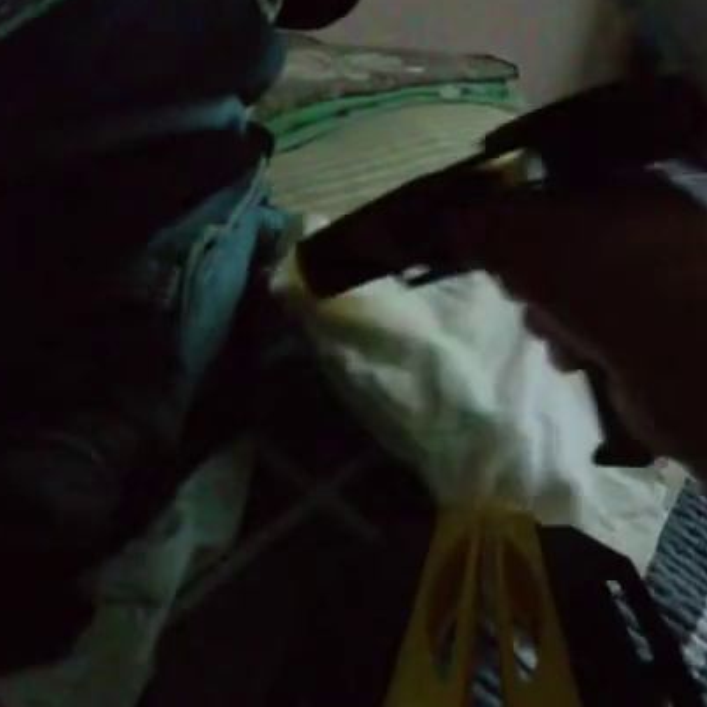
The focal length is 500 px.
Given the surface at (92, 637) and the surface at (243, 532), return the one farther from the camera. the surface at (243, 532)
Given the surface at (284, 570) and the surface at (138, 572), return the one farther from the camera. the surface at (284, 570)
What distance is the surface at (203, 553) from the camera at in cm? around 23.3cm
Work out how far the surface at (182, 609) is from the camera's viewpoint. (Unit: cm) around 21.6cm
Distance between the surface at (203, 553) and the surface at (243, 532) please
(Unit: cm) around 2.6cm
